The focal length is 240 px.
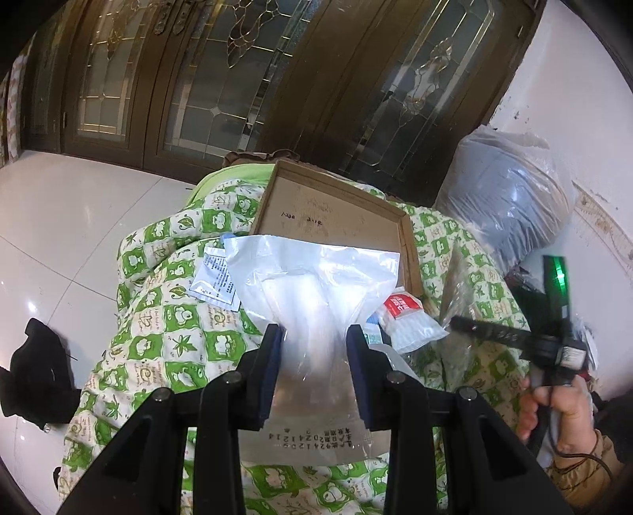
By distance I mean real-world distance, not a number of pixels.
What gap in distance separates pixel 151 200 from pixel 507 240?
139.6 centimetres

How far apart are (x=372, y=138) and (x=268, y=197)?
2.886 ft

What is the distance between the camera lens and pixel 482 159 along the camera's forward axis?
52.8 centimetres

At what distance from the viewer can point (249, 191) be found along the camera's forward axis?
39.0 centimetres

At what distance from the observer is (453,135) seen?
38.30 inches

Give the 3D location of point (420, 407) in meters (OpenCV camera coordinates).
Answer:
(0.032, 0.043, 0.061)

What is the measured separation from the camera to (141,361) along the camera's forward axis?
0.191 metres

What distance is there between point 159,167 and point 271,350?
1.395m

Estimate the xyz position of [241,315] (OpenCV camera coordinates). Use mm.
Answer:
(-86, 55, 275)

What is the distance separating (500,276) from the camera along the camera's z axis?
16.02 inches

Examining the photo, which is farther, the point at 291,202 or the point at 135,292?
the point at 291,202

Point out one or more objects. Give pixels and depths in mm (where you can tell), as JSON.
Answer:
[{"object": "pale tiled floor", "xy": [59, 221]}, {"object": "printed sachet", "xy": [215, 277], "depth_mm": 286}, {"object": "large clear sack", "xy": [510, 197]}, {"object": "green-and-white patterned quilt", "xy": [166, 317], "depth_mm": 235}, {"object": "small red-labelled pack", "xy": [407, 317]}]

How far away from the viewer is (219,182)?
0.411m

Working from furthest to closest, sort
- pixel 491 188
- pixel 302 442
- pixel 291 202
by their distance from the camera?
pixel 491 188 > pixel 291 202 > pixel 302 442

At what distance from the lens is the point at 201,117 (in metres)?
0.925

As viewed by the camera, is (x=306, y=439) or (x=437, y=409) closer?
(x=437, y=409)

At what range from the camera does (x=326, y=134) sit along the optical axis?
1.010m

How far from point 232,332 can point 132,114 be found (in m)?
1.361
